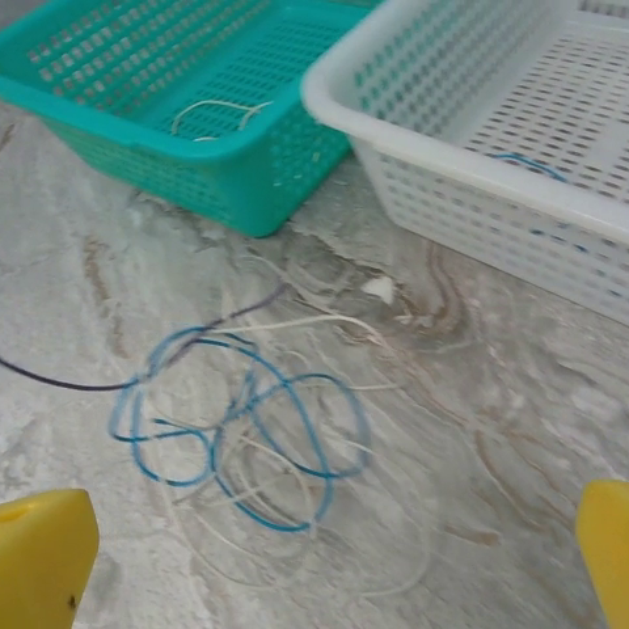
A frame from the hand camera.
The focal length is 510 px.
To centre the white basket at x=621, y=95 in a zoomed-in view, which direction should the image itself be dragged, right or left?
Left.
If this image were projected onto a see-through screen, is the white basket at x=621, y=95 on the left or right for viewers behind the screen?
Left.
If you stood in front of the camera looking at it, would the teal basket at x=109, y=71 be on your right?
Yes.
